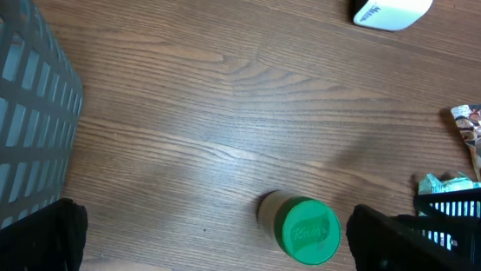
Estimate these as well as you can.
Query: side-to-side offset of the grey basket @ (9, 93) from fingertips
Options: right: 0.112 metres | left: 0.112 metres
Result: left: 0.112 metres
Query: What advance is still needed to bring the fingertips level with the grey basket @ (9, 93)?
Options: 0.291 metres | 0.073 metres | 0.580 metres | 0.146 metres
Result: 0.073 metres
